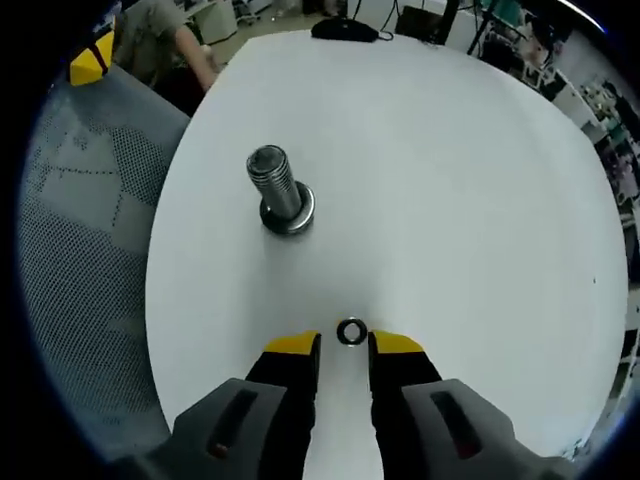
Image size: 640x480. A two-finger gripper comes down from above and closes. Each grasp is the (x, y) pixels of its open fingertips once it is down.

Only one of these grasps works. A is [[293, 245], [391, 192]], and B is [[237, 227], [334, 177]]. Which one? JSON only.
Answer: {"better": "B", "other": "misses"}

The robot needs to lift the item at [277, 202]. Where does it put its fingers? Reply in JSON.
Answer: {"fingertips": [[248, 210], [314, 176]]}

